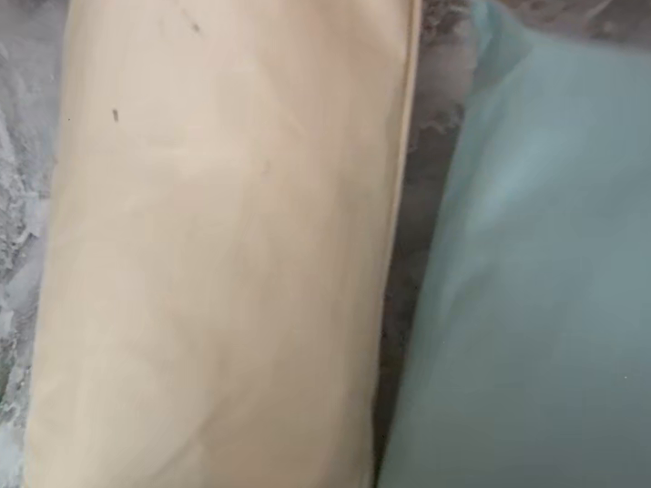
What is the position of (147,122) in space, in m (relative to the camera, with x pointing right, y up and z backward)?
(-0.030, 0.018, -0.097)

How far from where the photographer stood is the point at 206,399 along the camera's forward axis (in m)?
0.09

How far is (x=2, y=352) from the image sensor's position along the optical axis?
0.498 ft

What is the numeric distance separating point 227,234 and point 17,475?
0.10 m

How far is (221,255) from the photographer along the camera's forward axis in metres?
0.09

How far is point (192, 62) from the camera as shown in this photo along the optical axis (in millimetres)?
96

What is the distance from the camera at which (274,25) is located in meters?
0.10

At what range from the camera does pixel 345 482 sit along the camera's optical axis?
9.8 centimetres

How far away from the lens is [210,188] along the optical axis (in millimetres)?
94

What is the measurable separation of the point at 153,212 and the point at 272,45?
30mm

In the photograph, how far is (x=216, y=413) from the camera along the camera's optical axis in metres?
0.09

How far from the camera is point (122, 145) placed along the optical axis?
97 millimetres

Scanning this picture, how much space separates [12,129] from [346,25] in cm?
10.5

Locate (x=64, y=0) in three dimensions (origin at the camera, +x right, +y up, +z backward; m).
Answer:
(-0.070, 0.060, -0.154)

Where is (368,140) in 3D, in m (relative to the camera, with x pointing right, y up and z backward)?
(0.005, 0.015, -0.100)
